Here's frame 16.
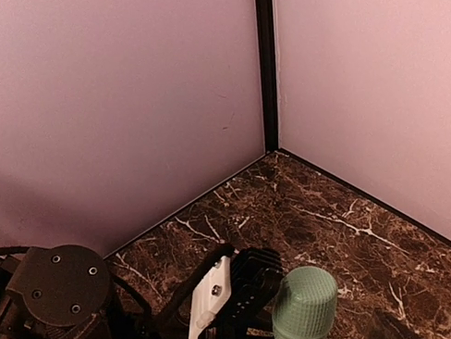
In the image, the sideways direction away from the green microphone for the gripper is left.
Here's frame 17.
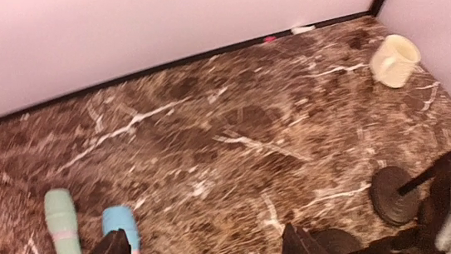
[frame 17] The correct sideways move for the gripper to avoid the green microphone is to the right.
